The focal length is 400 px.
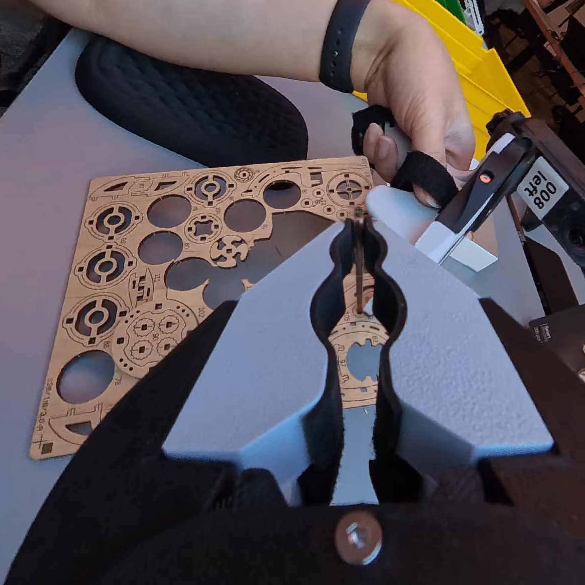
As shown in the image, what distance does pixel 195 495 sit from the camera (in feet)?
0.212

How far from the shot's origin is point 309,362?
0.082 metres

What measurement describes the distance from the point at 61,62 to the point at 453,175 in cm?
29.5

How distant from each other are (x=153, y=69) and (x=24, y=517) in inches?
11.70

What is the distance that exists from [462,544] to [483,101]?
0.585 meters

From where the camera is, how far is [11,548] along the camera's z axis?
7.78 inches

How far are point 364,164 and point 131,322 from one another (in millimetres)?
158

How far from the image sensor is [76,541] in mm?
63

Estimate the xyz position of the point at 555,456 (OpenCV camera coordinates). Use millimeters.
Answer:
(42, 25, 59)

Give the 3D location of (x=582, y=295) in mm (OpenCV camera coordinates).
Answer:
(474, 4, 582)

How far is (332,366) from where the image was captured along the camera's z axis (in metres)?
0.080

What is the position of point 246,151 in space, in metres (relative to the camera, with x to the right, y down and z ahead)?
(-0.034, -0.119, 0.334)

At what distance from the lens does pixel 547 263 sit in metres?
0.567

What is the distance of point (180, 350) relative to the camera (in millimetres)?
89

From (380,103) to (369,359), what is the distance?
18.4 cm

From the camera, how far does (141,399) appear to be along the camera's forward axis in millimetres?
81

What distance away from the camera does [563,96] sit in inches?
76.08
